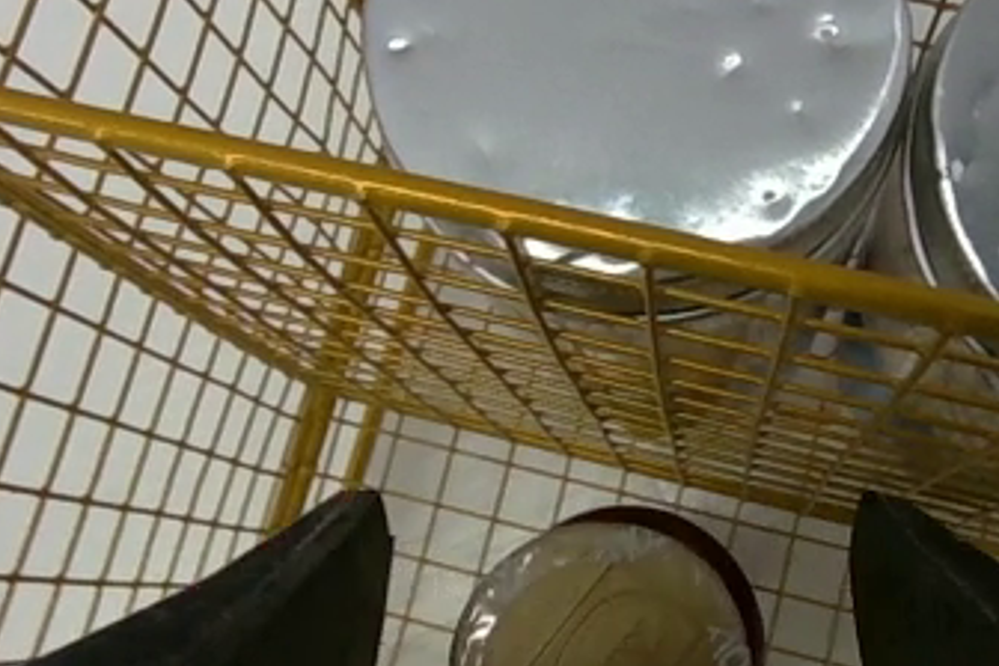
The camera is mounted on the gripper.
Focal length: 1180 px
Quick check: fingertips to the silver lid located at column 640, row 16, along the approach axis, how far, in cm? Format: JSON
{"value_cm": 2.1}
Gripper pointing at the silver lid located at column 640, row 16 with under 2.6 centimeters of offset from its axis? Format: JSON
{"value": false}
